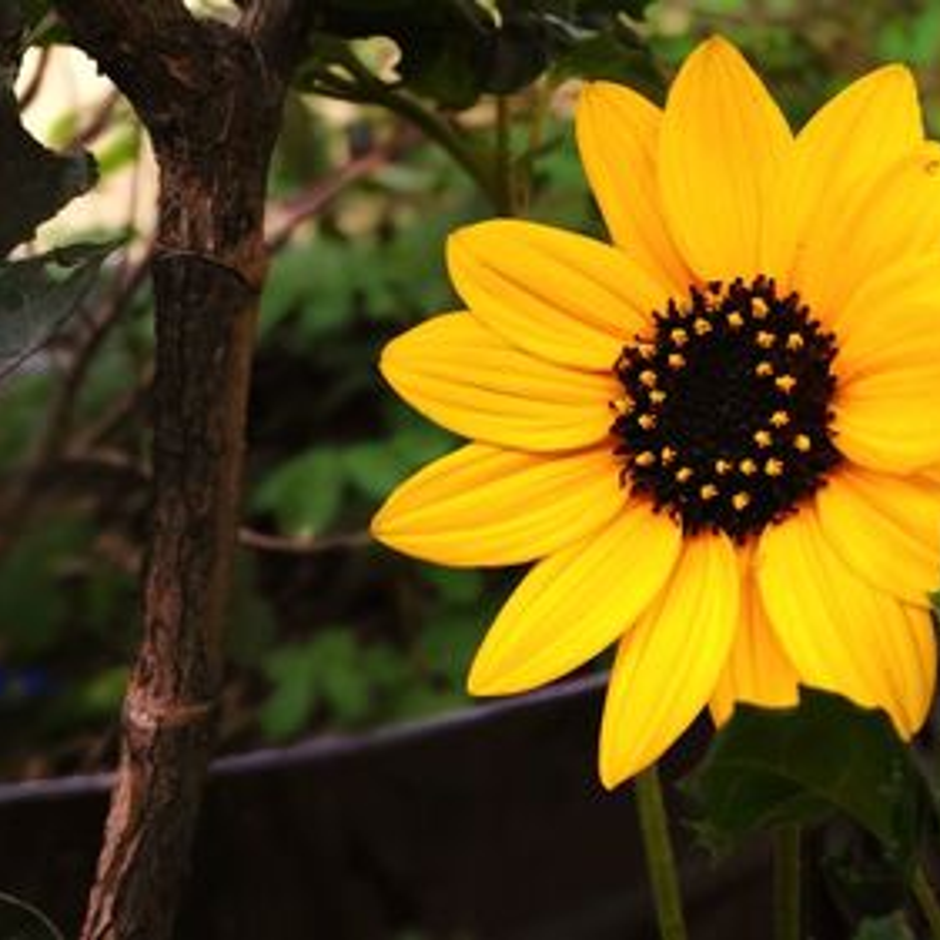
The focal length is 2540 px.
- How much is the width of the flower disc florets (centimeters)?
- 2.2 centimeters.
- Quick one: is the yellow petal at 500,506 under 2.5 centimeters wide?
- Yes.
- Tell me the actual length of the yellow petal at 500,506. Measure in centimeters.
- 2.4 centimeters.
